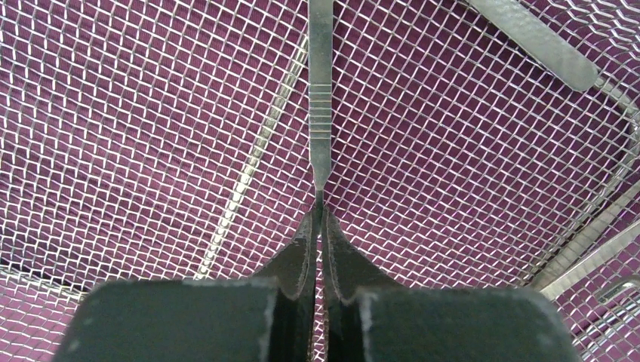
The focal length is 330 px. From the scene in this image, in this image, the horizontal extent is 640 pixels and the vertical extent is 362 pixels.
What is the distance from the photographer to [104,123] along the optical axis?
0.139m

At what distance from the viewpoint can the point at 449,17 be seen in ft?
0.396

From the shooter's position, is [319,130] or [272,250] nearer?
[319,130]

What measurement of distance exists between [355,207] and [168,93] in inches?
3.69

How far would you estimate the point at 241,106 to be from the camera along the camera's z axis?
135 mm

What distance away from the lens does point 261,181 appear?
0.484 feet

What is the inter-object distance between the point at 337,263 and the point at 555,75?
11.4 cm

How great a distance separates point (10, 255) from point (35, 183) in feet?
0.159

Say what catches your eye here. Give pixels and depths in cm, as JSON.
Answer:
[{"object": "flat steel handle", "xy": [320, 98], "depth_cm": 13.0}, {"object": "wall", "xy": [596, 260], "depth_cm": 14.7}]

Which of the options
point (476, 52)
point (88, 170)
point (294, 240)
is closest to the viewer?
point (294, 240)

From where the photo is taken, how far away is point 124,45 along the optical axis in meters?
0.126

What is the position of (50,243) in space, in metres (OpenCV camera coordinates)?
(-0.136, 0.031, 0.161)

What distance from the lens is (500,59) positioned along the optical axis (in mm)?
126

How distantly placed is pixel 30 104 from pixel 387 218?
0.530 feet

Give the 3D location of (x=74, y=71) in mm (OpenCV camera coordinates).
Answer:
(-100, -44, 130)

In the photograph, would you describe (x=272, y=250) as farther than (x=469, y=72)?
Yes

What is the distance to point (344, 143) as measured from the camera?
0.140 m

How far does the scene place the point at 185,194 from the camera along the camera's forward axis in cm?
15.1
